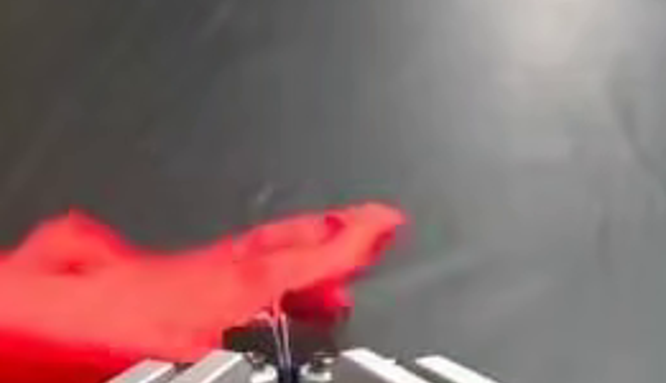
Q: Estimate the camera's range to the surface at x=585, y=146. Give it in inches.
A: 15.1in
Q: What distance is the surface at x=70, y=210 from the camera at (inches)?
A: 13.6in
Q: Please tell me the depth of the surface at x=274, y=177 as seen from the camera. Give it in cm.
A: 36.5cm
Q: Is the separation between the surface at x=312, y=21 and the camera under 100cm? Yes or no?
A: Yes
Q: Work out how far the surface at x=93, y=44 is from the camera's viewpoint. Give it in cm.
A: 44.8cm
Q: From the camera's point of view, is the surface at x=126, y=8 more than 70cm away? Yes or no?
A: No
